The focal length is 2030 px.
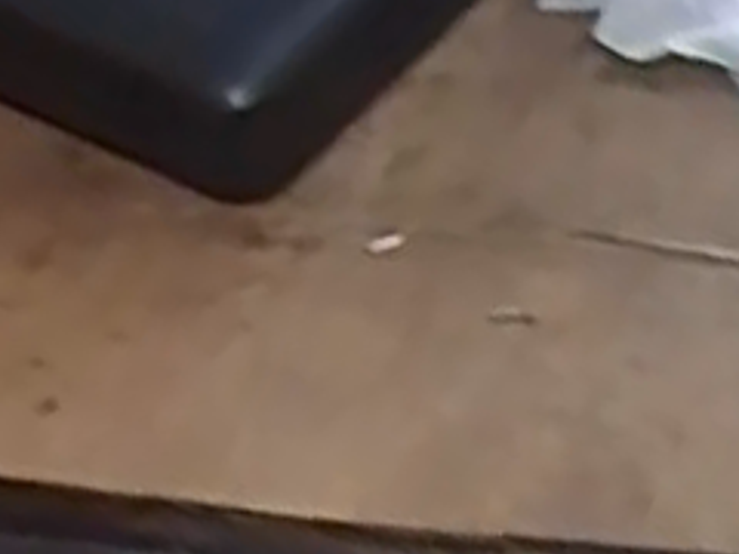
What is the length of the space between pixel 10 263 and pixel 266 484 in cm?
6.8

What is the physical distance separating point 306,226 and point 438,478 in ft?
0.190

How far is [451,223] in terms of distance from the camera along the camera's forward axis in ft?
1.074

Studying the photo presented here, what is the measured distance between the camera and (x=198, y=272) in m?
0.330

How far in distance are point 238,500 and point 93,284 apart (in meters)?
0.051

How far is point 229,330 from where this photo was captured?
0.321 m

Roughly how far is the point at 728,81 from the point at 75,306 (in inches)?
4.38

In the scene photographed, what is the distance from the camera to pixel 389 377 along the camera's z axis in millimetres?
308

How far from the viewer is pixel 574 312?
0.309 m

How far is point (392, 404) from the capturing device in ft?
0.997

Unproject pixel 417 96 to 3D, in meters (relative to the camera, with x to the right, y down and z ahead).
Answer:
(0.008, -0.031, 0.346)

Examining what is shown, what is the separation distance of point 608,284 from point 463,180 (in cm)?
3.5

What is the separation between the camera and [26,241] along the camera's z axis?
0.339m

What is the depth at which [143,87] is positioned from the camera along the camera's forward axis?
0.335m

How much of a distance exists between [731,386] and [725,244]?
0.095 ft

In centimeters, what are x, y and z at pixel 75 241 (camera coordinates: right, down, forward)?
(-4.7, -0.6, 33.6)

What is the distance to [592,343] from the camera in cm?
30.4

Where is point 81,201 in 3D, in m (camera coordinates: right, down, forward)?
(-0.046, -0.013, 0.342)
